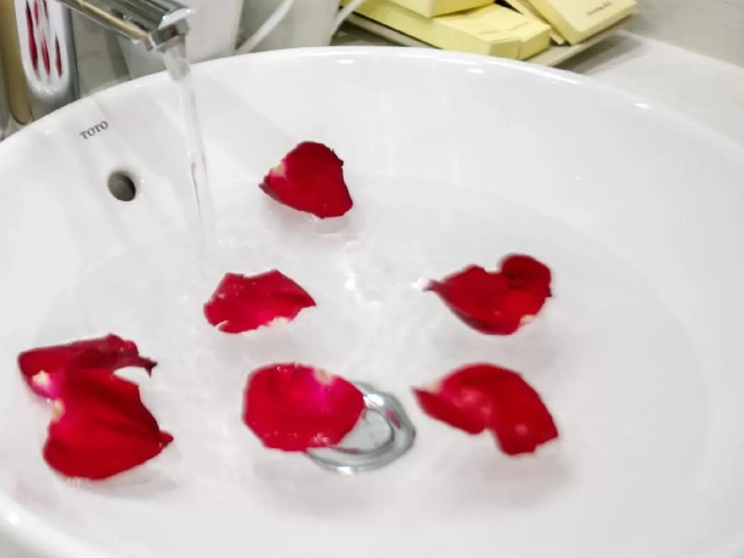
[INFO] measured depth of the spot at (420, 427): 825 millimeters
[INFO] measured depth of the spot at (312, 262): 924 millimeters
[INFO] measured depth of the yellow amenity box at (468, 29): 1055 millimeters
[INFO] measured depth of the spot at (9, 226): 896 millimeters
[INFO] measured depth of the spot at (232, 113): 986 millimeters
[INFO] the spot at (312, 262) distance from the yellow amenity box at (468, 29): 211 millimeters
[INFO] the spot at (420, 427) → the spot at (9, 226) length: 227 millimeters
